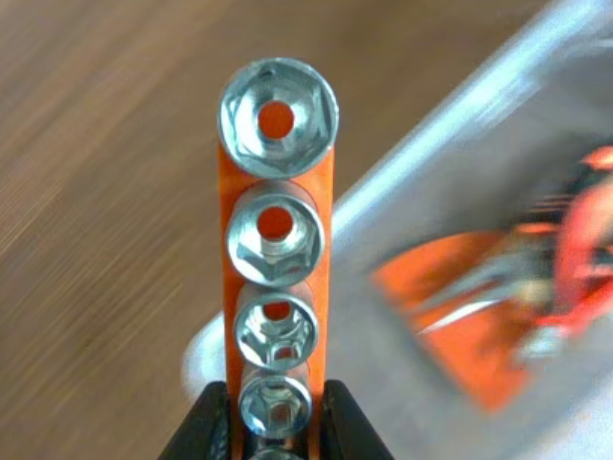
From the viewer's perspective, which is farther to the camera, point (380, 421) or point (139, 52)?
point (139, 52)

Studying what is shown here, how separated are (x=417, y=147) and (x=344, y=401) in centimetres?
24.2

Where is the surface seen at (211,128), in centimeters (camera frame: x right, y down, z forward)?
(-6.2, -6.5, 31.3)

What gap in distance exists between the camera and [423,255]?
11.68 inches

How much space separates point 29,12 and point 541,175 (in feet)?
1.159

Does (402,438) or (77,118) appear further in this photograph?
(77,118)

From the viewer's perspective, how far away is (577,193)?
0.282 meters

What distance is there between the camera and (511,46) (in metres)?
0.302

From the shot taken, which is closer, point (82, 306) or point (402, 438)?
point (402, 438)

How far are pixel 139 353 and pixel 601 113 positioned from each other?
317 mm

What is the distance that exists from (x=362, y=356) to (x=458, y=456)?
0.260 feet

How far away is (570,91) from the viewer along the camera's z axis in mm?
298

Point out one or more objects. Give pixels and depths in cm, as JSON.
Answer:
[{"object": "orange socket rail", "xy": [234, 187], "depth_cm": 7.6}, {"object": "blurred tools", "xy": [580, 217], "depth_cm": 27.3}]

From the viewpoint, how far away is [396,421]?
11.49 inches

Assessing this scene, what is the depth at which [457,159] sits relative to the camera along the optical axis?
11.80 inches

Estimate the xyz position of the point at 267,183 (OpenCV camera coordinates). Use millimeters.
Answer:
(-6, -7, 74)

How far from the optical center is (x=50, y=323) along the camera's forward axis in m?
0.312

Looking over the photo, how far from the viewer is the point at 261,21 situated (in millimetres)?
316
